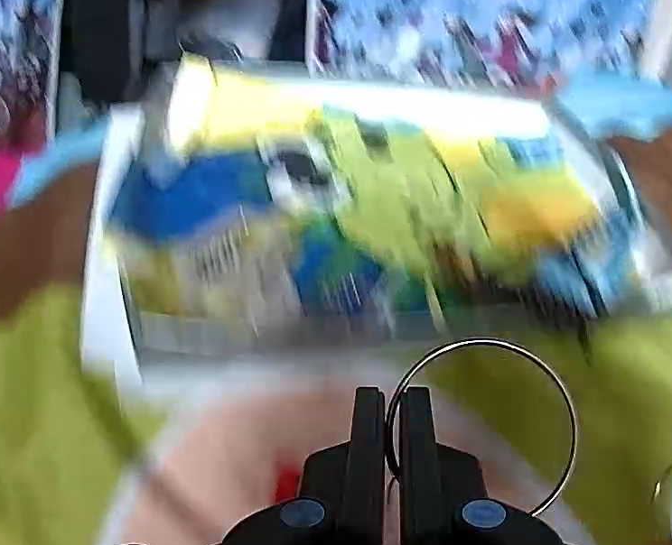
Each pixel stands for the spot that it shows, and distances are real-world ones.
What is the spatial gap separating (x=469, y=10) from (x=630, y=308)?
30.01 inches

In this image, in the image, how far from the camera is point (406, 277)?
315 millimetres

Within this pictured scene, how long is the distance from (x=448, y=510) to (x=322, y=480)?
0.078 ft

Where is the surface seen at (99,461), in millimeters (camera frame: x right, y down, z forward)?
(-109, 86, 228)

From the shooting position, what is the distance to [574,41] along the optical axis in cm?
86.4

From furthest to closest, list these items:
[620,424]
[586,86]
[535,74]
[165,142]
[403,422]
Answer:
1. [535,74]
2. [586,86]
3. [165,142]
4. [620,424]
5. [403,422]

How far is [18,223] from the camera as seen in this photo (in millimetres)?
365

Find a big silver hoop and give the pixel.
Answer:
[549, 384]

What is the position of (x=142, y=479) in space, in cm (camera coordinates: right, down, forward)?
(-8.8, 9.2, 22.6)

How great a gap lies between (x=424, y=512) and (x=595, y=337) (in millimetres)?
276

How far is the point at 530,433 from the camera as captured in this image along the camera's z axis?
268 mm

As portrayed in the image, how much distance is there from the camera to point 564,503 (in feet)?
0.809

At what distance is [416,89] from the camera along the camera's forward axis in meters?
0.445

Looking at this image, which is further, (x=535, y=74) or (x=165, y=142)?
(x=535, y=74)

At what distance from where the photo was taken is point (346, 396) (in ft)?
0.866

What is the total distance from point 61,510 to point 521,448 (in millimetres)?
224

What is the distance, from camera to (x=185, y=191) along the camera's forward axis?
1.109 feet

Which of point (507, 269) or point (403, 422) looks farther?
point (507, 269)
